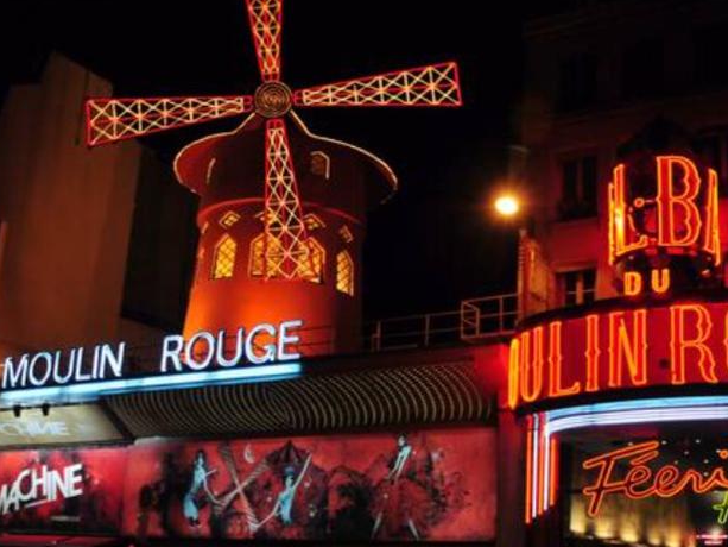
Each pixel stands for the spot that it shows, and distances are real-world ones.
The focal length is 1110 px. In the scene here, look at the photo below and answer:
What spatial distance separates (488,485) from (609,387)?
4.30 meters

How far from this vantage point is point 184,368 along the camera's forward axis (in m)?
23.7

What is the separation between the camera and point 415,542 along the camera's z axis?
21.0 metres

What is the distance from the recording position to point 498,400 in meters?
20.3

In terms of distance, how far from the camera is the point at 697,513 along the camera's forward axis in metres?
26.3

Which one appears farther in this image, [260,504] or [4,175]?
[4,175]

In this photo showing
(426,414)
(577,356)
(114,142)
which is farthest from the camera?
(114,142)

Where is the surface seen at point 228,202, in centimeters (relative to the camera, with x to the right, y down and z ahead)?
(-323, -168, 2674)

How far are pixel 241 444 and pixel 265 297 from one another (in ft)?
11.5

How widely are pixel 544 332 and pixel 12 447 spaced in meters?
16.3

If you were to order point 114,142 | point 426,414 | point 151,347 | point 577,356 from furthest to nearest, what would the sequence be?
point 114,142 > point 151,347 > point 426,414 > point 577,356

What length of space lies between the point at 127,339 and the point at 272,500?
12.5 metres

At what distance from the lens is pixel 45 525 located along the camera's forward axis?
27.2 metres

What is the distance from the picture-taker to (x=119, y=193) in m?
34.0

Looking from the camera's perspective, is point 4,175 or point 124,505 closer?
point 124,505

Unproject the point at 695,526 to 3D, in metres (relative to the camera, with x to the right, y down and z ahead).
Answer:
(8.00, 6.09, 26.22)

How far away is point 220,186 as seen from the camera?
89.0 ft

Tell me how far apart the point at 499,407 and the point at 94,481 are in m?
11.2

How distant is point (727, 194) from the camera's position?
19.7 metres

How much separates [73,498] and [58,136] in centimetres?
1095

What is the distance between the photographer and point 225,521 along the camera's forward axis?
941 inches

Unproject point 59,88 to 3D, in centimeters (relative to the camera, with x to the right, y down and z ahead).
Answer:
(-877, -532, 3268)

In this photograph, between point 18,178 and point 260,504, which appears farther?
point 18,178
